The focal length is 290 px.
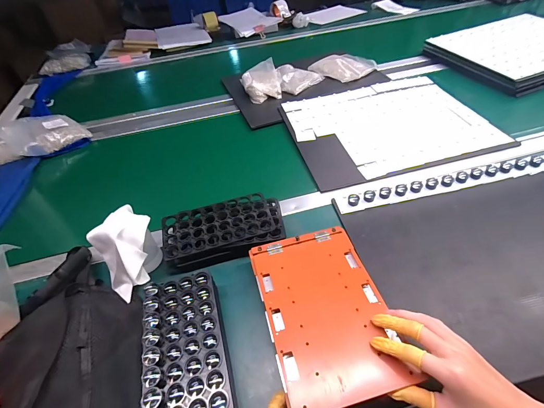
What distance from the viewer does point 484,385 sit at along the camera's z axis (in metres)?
0.30

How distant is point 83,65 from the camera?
1.17 m

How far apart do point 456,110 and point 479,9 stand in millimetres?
988

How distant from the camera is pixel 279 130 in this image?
782 millimetres

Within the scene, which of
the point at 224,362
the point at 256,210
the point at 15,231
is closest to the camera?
the point at 224,362

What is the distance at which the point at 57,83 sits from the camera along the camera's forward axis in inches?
44.44

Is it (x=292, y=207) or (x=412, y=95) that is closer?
(x=292, y=207)

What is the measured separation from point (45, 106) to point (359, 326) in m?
1.17

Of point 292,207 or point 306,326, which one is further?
point 292,207

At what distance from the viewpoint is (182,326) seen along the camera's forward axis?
400 mm

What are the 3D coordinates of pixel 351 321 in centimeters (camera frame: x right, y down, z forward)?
(10.6, 15.7, 38.8)

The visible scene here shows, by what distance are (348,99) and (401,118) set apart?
0.16 meters

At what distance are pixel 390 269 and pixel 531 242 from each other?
25.0 centimetres

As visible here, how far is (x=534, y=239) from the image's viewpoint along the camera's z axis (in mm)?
507

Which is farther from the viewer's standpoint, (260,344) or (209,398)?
(260,344)

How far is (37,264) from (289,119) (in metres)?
0.65

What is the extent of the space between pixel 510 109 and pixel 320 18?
3.200 feet

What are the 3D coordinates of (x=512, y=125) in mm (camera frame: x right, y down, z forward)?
(1137, -371, 1381)

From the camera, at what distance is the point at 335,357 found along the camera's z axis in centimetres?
35.9

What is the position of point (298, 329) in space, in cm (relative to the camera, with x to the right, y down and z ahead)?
(3.6, 16.7, 38.9)

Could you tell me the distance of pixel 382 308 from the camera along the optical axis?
39.8 cm

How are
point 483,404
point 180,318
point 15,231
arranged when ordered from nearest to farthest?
point 483,404 < point 180,318 < point 15,231

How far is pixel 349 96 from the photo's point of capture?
85.1 centimetres
